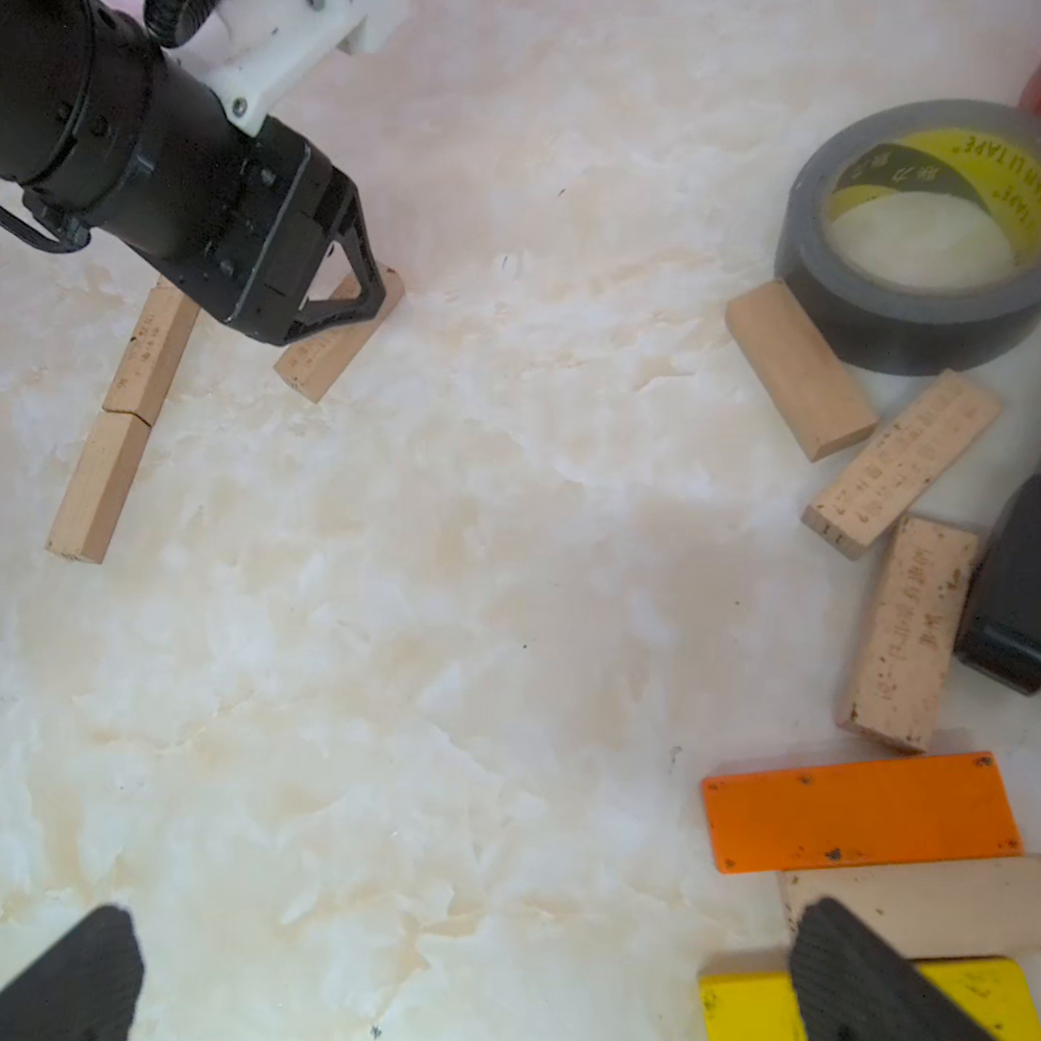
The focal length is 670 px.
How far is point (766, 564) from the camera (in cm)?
26.5
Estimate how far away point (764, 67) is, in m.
0.350
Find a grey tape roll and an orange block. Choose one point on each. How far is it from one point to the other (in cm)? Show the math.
Grey tape roll: at (890, 328), depth ≈ 26.0 cm
Orange block: at (896, 810), depth ≈ 21.5 cm
Gap across the image ≈ 16.1 cm
Depth gap = 26.0 − 21.5 = 4.5 cm
Total distance = √(gap across the image² + depth gap²) = √(16.1² + 4.5²) = 16.7 cm
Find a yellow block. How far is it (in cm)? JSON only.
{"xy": [756, 1029], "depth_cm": 20.4}
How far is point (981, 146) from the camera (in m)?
0.273
